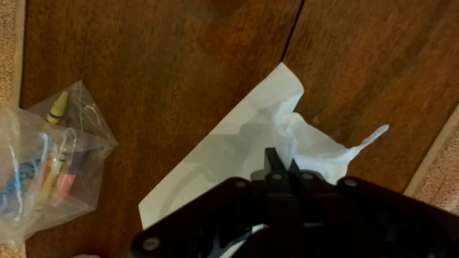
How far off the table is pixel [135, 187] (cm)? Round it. 0 cm.
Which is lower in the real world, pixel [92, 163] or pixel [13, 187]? Pixel [92, 163].
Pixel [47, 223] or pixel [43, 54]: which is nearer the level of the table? Pixel [43, 54].
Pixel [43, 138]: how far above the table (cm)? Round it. 5 cm.
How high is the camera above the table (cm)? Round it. 20 cm.
